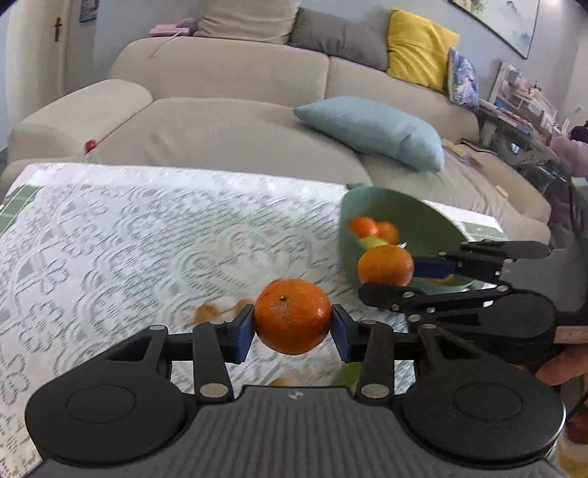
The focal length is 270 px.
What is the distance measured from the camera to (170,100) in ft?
2.802

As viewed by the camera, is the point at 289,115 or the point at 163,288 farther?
the point at 289,115

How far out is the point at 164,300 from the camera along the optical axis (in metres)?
0.263

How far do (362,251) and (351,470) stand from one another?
0.243 meters

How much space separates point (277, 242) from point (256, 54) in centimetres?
101.9

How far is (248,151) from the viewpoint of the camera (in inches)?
23.00

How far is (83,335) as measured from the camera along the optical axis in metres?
0.202

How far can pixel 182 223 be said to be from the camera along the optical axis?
36.1 cm

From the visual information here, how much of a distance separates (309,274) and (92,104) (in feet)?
2.780

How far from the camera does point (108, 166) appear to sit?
0.440m

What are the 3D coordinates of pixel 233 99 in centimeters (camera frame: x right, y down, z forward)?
(-23.8, -56.5, 94.0)

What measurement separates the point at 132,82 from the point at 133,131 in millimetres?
547

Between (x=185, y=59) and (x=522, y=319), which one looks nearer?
(x=522, y=319)

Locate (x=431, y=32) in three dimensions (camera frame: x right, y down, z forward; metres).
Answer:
(0.707, -1.112, 0.968)

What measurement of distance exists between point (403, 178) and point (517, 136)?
4.143 feet

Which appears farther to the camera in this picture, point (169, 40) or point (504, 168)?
point (504, 168)

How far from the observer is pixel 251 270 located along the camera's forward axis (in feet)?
1.059

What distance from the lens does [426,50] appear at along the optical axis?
1029 millimetres

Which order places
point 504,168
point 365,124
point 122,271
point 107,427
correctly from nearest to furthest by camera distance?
1. point 107,427
2. point 122,271
3. point 365,124
4. point 504,168

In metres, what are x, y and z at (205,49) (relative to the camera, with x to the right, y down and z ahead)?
(-0.382, -0.841, 0.907)

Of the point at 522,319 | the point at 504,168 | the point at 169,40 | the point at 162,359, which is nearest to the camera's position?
the point at 162,359

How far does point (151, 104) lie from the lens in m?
0.827

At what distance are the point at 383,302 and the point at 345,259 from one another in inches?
5.10
